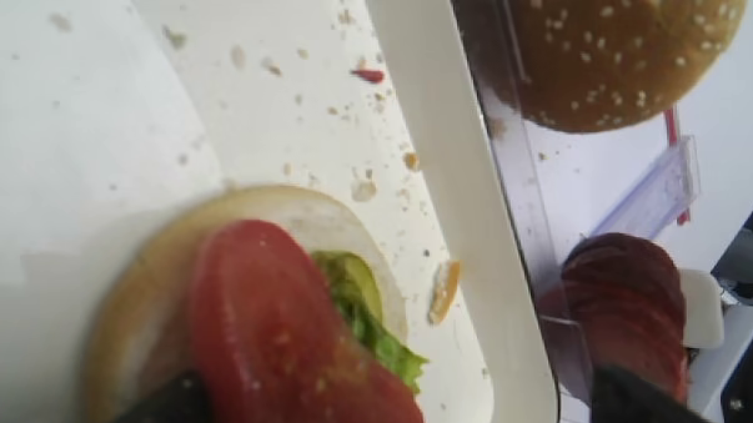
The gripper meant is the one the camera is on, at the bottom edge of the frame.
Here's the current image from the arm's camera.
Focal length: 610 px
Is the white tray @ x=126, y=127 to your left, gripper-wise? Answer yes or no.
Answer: yes
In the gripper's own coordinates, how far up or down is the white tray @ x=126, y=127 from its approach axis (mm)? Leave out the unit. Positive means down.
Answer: -50
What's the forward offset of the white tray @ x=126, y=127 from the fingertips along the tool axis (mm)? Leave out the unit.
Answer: 35
